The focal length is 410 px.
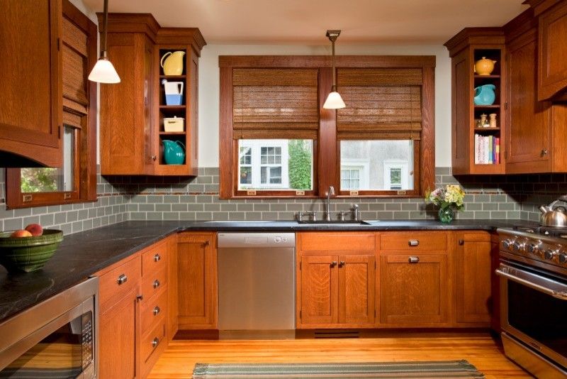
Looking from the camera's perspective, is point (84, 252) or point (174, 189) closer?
point (84, 252)

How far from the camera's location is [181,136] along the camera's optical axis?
369 centimetres

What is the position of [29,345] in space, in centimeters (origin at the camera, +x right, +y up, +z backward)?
(-80, -49, -128)

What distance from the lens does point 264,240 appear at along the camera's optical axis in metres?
3.26

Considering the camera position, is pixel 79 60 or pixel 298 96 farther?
pixel 298 96

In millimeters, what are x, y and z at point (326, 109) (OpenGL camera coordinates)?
(402, 747, -3822)

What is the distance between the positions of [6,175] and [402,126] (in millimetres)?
3149

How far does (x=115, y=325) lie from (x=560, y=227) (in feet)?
9.59

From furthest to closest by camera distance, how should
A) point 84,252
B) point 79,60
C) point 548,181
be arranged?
point 548,181, point 79,60, point 84,252

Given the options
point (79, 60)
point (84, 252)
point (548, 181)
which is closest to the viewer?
point (84, 252)

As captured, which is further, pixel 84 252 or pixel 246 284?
pixel 246 284

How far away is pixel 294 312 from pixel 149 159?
1.74 metres

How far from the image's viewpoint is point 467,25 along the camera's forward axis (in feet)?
11.4

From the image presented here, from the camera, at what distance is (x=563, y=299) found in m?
2.29

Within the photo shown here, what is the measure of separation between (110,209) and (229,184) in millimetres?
1061

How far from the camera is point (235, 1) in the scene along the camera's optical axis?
9.76ft

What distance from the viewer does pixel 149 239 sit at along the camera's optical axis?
2576mm

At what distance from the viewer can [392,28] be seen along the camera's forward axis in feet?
11.5

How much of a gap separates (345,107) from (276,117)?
658 millimetres

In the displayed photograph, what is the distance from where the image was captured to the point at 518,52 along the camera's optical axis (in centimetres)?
336

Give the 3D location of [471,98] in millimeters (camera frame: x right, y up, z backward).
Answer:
(1638, 793, -3551)

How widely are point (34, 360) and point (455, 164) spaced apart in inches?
140

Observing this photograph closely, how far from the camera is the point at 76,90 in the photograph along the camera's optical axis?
2887mm
